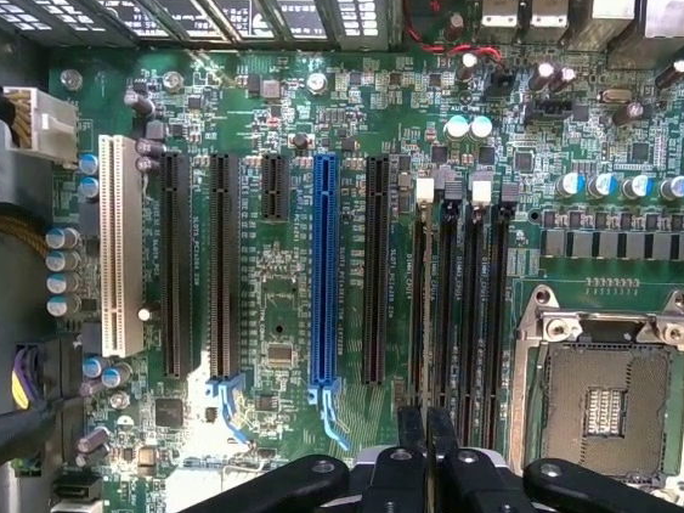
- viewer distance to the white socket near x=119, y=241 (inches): 7
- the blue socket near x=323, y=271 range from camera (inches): 7
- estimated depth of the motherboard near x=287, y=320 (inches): 8
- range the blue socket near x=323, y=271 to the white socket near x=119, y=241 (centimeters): 8
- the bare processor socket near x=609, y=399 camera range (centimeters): 19
